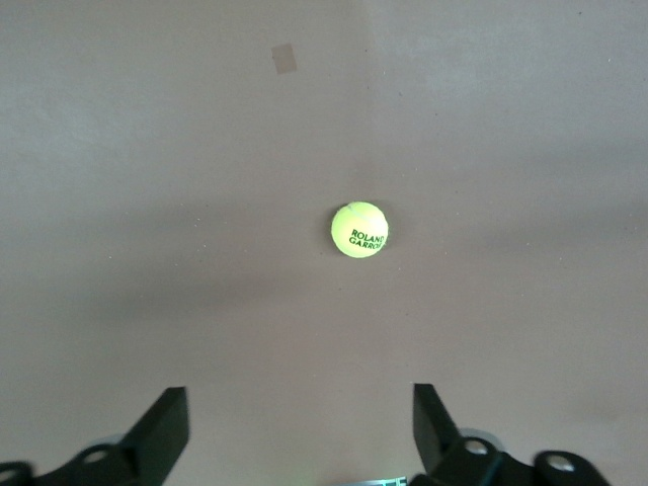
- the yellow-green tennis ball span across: 0.066 metres
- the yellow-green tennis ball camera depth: 0.452 metres
